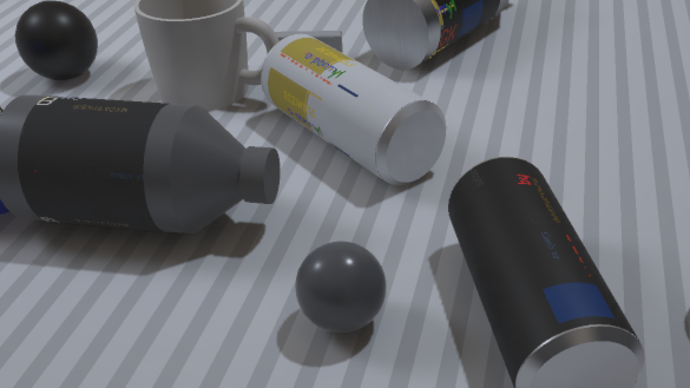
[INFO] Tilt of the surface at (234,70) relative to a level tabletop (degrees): 87
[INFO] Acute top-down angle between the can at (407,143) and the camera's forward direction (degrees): 34
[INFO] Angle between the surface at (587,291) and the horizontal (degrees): 15
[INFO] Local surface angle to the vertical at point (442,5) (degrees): 33
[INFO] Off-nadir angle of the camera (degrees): 56
